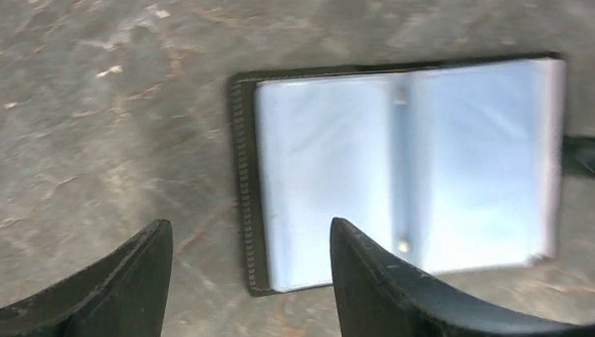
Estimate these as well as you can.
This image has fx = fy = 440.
Query: Which one is deeper in the image, point column 40, row 16 or point column 466, row 163?
Result: Point column 466, row 163
Query: Which one is deeper in the image, point column 429, row 97 or point column 119, row 29?
Result: Point column 429, row 97
Query: what depth is point column 332, row 138 at
In m, please. No need to be exact.
Result: 0.20 meters
